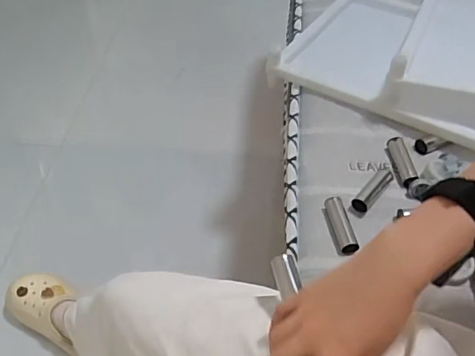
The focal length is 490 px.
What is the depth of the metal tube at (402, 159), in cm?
67.9
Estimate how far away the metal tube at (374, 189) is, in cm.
64.8
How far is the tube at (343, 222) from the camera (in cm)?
61.4
